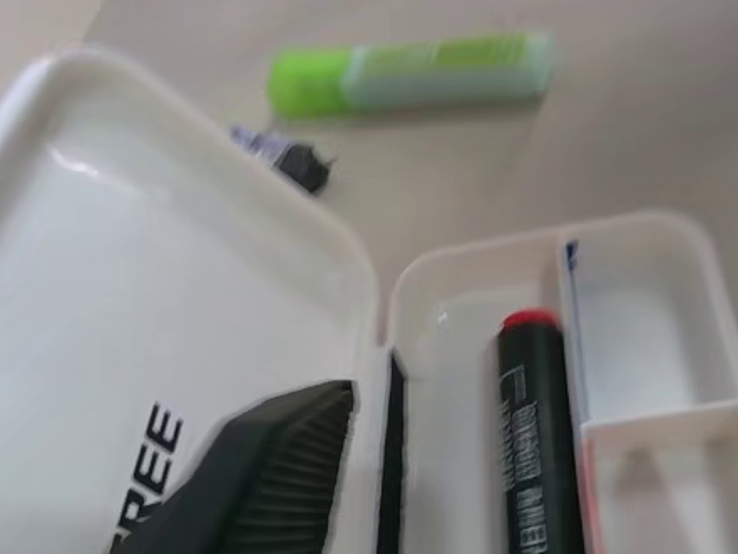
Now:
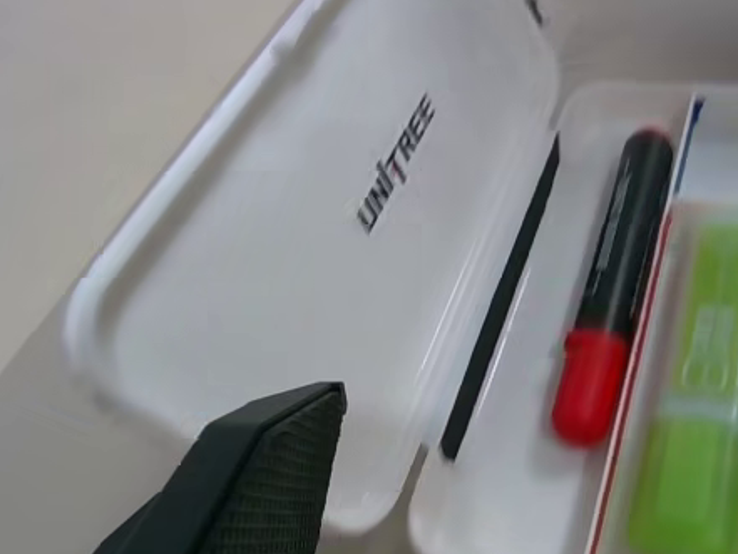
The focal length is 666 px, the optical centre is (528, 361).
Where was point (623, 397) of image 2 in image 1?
out of view
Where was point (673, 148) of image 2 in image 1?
[561, 328]
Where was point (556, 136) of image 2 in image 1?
[391, 352]
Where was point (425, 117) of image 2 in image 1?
[166, 443]
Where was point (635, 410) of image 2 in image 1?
out of view
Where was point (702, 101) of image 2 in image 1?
[574, 243]
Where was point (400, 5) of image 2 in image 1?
[64, 282]
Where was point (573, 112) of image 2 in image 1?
[406, 303]
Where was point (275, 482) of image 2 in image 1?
on the gripper
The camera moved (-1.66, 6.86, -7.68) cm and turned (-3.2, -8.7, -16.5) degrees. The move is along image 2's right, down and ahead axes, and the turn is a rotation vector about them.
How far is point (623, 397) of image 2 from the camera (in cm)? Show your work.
In image 1: out of view, so can't triangulate
Depth by eye ~ 18.8 cm
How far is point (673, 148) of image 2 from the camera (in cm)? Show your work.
In image 1: (561, 328)
Lens distortion: small
With the camera's turn undone = (561, 328) rotated by (3.2, 8.7, 16.5) degrees = (677, 316)
Disparity in y = 316 - 148 = 168 px
Pixels from centre = 316 - 361 = -45 px
Depth = (focal length * move down - pixels from centre * move ahead) / disparity = (666 * 6.86 - (-45) * (-7.68)) / 168 = (4568.76 - 345.6) / 168 = 4223.16 / 168 = 25.1 cm
